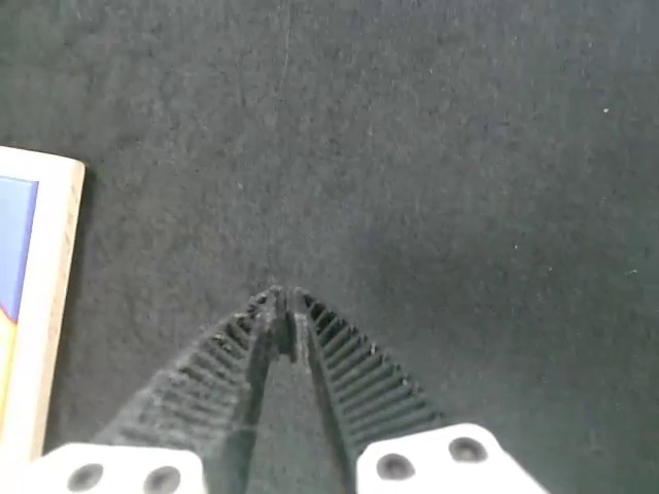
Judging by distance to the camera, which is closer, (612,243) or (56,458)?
(56,458)

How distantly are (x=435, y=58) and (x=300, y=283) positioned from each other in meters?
0.094

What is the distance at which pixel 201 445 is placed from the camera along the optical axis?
0.079 metres

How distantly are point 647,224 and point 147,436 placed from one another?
17.7cm

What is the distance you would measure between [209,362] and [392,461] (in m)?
0.043

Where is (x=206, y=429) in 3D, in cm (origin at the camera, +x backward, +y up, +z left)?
(-8.3, -3.3, 2.1)

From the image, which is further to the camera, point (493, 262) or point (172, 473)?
point (493, 262)

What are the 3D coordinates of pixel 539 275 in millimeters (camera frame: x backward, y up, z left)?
(-169, -13, -78)

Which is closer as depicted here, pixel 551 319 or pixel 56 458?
pixel 56 458

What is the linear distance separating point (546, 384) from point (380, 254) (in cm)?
7.6

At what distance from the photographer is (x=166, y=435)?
81 mm

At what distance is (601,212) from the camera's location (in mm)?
170

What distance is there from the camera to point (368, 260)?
16.8 cm

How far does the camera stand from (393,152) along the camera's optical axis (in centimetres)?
16.8

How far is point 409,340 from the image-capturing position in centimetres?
16.8

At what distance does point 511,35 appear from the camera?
0.169 metres

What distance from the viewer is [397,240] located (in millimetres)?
168

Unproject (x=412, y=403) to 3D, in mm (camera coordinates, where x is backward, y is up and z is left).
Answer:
(-89, -31, -17)

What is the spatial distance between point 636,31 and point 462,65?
2.59 inches

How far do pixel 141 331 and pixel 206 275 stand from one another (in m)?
0.030

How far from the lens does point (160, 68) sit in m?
0.166
